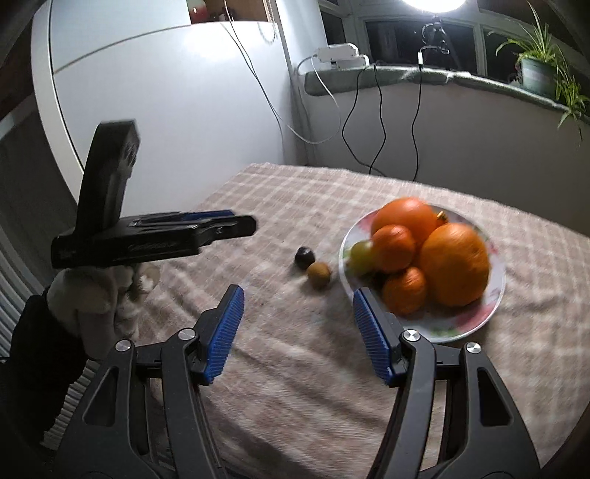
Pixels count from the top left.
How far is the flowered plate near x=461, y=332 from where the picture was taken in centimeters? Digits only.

12.9

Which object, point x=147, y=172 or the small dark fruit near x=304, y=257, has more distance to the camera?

point x=147, y=172

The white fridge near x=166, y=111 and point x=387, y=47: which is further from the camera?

point x=387, y=47

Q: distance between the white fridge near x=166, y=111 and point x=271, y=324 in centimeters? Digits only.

41.9

